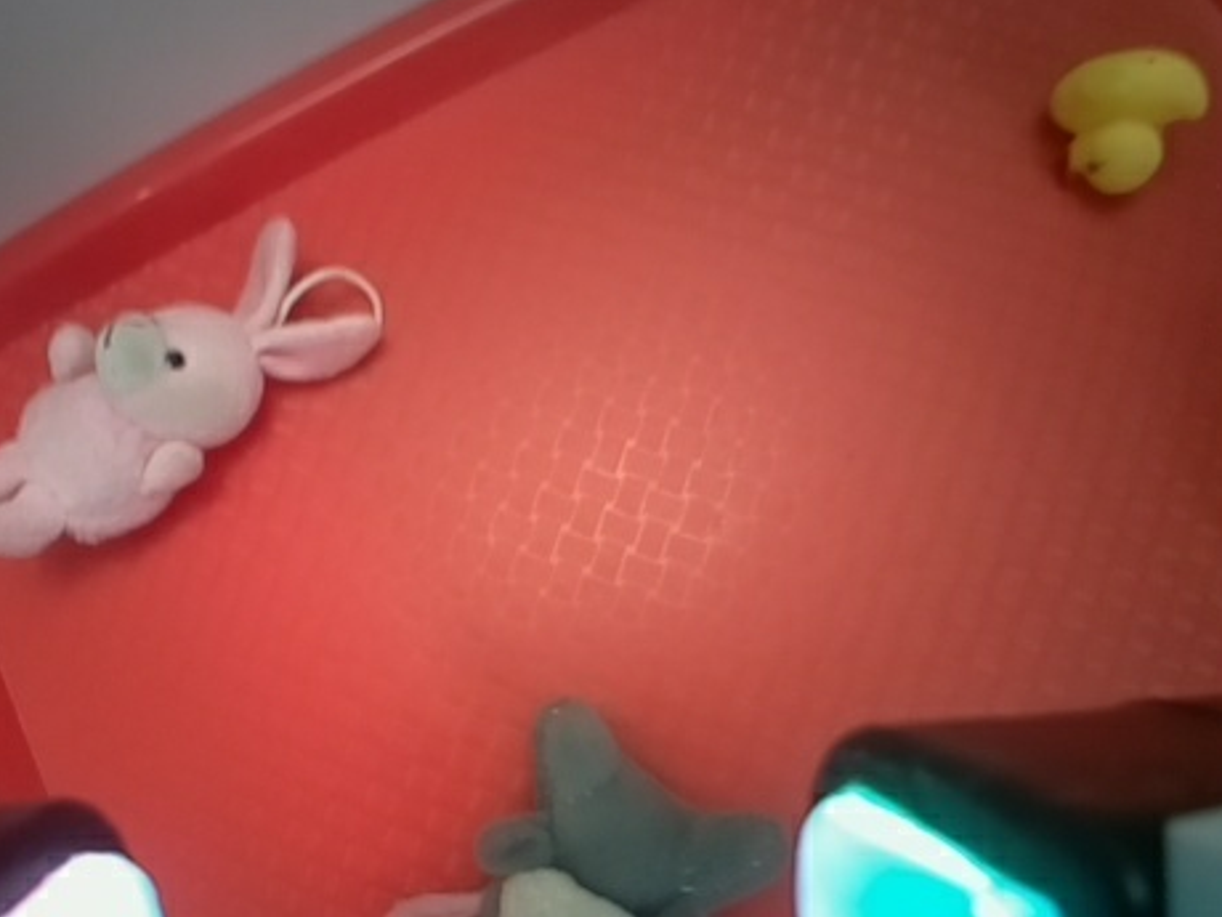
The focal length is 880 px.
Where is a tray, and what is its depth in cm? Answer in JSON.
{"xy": [777, 423], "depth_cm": 21.0}
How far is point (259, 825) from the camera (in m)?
0.217
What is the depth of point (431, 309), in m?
0.222
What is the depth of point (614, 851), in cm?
17.9
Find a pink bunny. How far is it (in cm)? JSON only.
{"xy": [150, 392], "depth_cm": 20.1}
